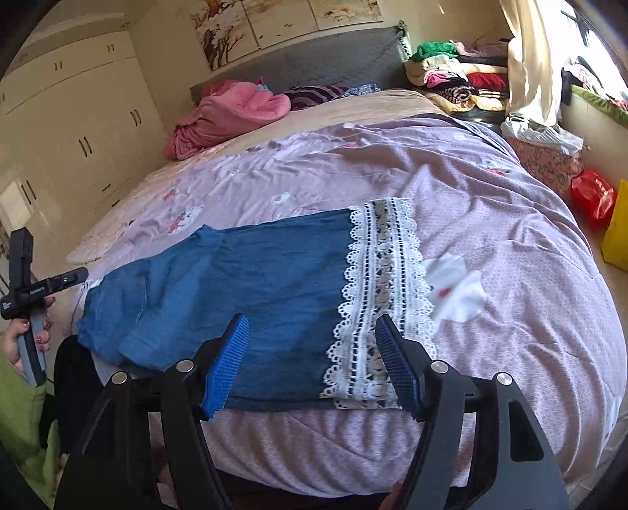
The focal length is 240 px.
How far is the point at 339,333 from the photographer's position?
0.169m

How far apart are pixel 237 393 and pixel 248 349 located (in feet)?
0.129

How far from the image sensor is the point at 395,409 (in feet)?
0.417

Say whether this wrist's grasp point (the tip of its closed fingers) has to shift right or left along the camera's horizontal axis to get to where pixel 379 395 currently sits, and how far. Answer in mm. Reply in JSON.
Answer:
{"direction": "right", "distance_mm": 40}

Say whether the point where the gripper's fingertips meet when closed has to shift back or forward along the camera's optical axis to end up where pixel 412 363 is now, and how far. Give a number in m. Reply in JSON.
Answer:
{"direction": "back", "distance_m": 0.055}

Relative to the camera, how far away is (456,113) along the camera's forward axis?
3.564ft

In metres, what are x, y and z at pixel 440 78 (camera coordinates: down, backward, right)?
(-1.139, -1.044, 0.821)

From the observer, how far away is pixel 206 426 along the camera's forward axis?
0.163m

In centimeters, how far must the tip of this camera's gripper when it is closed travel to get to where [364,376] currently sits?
5.0

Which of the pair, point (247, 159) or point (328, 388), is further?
point (247, 159)

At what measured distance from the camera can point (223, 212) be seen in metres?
0.417

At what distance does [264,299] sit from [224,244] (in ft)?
0.381

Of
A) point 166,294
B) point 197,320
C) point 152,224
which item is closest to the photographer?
point 197,320

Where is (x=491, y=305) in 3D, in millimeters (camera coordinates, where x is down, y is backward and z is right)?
(39, -153, 146)

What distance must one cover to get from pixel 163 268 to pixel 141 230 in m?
0.297

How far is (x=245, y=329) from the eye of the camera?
0.109 meters

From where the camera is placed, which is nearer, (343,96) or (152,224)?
(152,224)

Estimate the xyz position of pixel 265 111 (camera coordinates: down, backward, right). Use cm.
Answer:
(-90.8, -127.5, -28.5)

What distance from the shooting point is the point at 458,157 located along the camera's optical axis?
13.07 inches

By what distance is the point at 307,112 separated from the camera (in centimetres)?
124.9

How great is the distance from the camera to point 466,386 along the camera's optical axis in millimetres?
61

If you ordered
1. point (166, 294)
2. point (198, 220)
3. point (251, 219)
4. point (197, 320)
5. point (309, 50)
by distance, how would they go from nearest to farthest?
1. point (197, 320)
2. point (166, 294)
3. point (251, 219)
4. point (198, 220)
5. point (309, 50)

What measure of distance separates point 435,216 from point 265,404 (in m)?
0.253

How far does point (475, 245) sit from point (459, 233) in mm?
25

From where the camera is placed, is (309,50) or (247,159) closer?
(247,159)

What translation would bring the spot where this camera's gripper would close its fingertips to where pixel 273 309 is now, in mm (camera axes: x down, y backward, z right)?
(8, -75, -34)

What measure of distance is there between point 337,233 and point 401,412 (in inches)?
7.09
